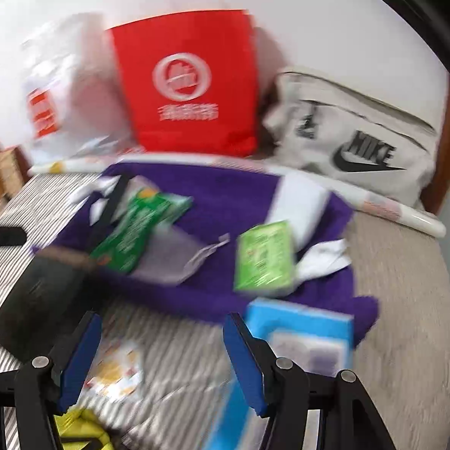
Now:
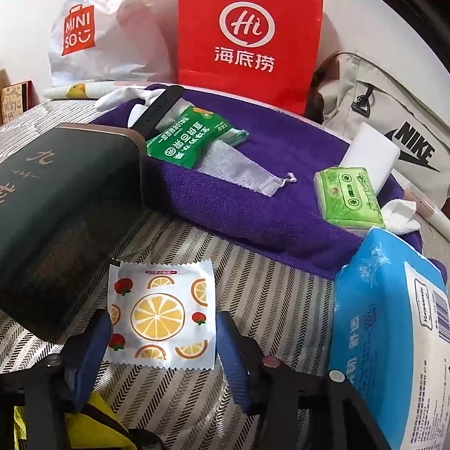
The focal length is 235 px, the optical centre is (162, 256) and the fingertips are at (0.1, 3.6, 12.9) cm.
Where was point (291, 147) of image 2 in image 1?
[232, 200]
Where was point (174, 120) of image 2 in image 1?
[124, 212]
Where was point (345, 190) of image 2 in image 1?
[258, 253]
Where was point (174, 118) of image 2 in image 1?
[124, 209]
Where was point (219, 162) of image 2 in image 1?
[156, 248]
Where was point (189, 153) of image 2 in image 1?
[136, 242]
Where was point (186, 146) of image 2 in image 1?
[132, 237]
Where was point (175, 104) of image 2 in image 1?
[125, 192]
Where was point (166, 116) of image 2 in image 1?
[117, 208]
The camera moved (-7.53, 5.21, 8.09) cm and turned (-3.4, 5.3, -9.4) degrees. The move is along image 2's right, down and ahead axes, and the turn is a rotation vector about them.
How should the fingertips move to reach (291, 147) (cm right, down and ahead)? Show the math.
Match in image 1: (232, 200)
Lens distortion: too large to triangulate
Estimated depth ≈ 23.4 cm
Right of the camera ≈ 15.8 cm
Down from the camera ≈ -13.3 cm
From the fingertips = (right, down, depth) − fingertips = (15.8, -13.3, 23.4) − (0.1, 3.6, 12.9) = (15.7, -16.9, 10.5) cm
Between the fingers? no
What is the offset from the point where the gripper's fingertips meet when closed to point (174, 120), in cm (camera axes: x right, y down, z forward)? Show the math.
Match in image 1: (124, 212)
Lens distortion: too large to triangulate
Estimated depth ≈ 20.8 cm
Right of the camera ≈ 1.2 cm
Down from the camera ≈ -13.6 cm
From the fingertips = (right, down, depth) − fingertips = (1.2, -13.6, 20.8) − (0.1, 3.6, 12.9) = (1.1, -17.2, 7.9) cm
Between the fingers? no
